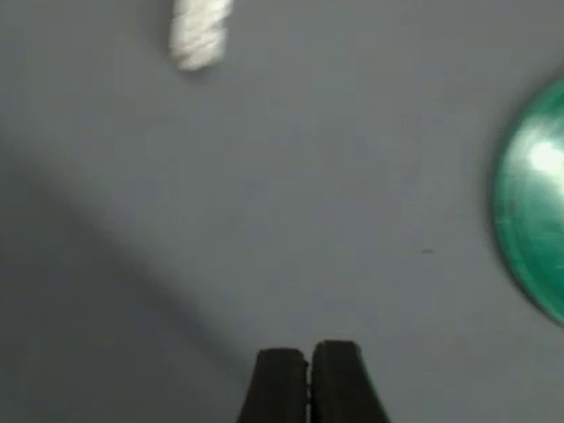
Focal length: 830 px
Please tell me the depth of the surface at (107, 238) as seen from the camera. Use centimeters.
25.5

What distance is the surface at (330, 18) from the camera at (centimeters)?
25.5

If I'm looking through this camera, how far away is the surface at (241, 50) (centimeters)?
25.4

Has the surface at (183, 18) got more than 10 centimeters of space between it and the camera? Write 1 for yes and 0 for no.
1

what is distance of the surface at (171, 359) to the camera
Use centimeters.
25.8

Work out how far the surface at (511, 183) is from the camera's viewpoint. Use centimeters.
25.7

